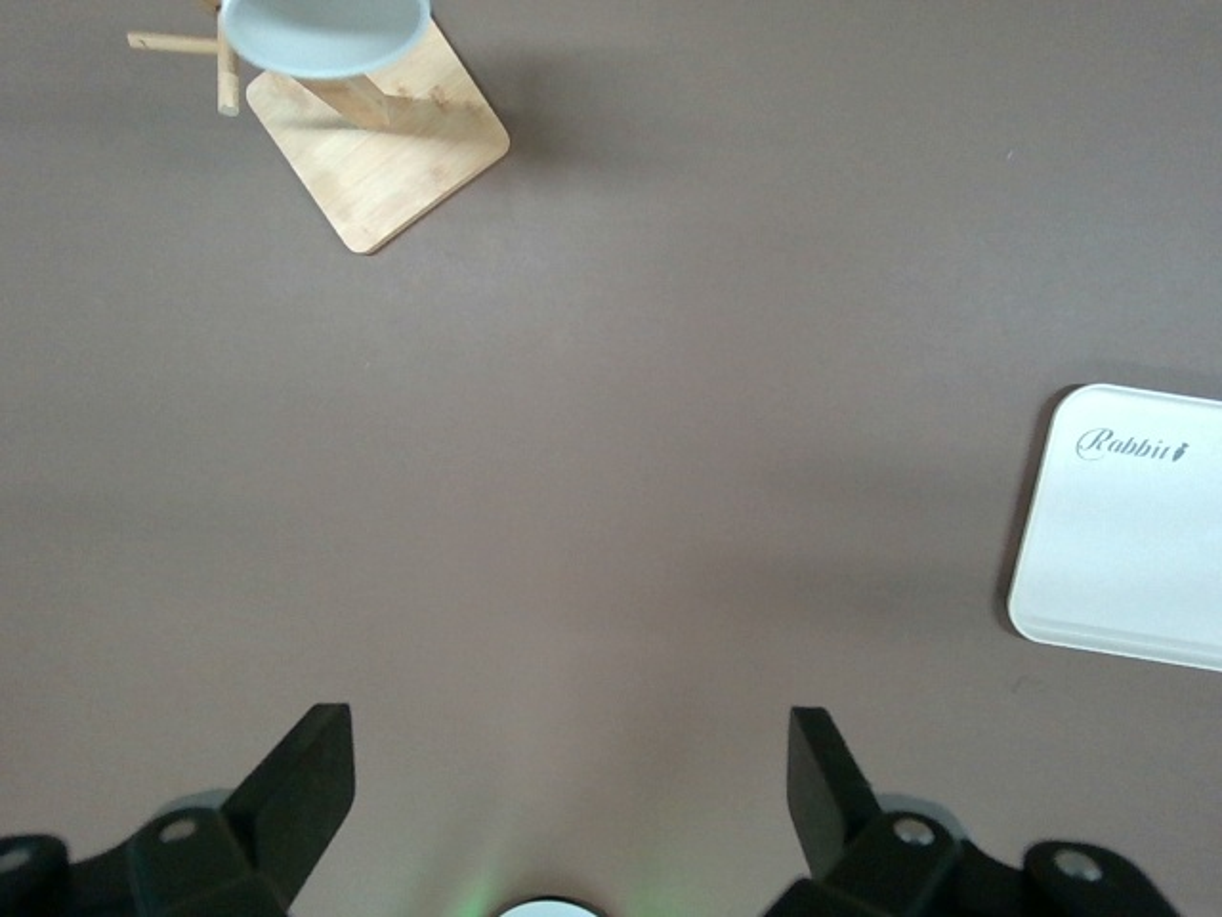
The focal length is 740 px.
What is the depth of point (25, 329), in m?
0.640
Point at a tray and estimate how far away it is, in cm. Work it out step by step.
Pixel: (1125, 547)
Endpoints: (1111, 653), (1151, 393)
Apparent size = √((1151 − 1111)² + (653 − 393)²) = 263 px
True size ≈ 22.2 cm
Depth = focal length × true size / apparent size = 740 × 22.2 / 263 = 62.5 cm
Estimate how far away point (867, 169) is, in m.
0.583
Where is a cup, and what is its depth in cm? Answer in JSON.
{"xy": [327, 29], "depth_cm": 35.5}
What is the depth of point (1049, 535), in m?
0.615
